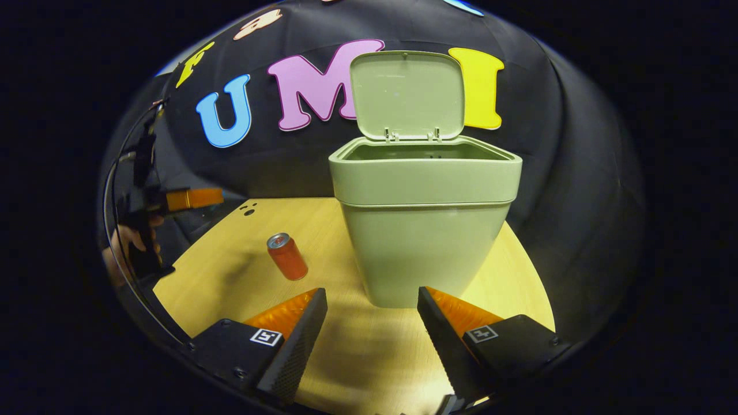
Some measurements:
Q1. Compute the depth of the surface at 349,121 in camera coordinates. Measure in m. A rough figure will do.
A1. 0.46 m.

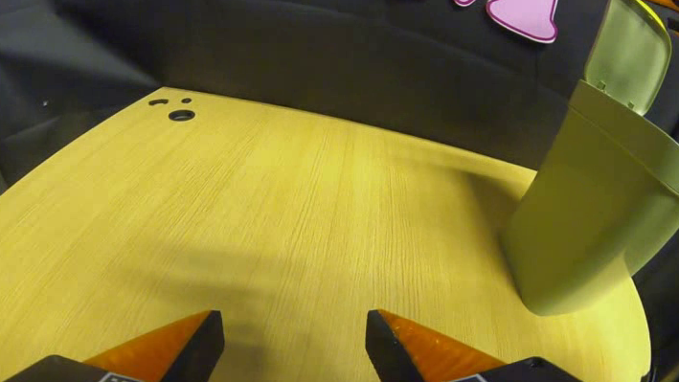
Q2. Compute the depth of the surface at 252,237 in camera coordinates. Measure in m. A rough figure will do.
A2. 0.33 m.

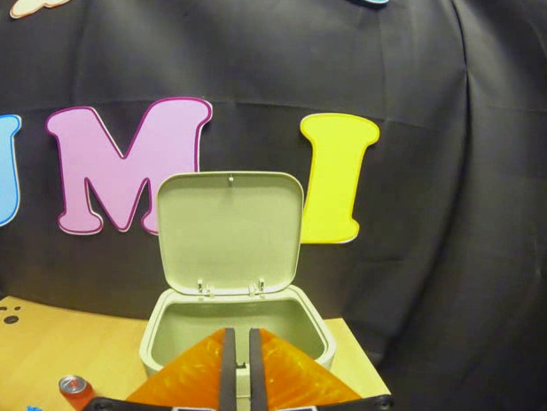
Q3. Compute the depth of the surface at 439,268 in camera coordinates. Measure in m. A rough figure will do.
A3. 0.64 m.

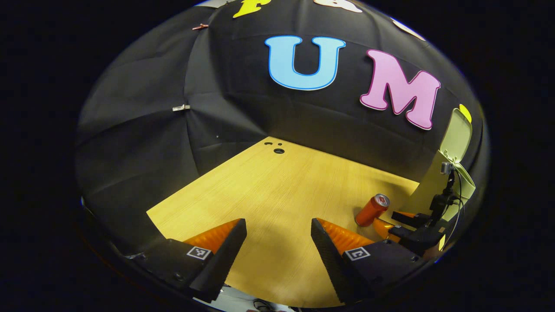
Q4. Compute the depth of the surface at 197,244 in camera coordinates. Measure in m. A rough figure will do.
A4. 0.08 m.

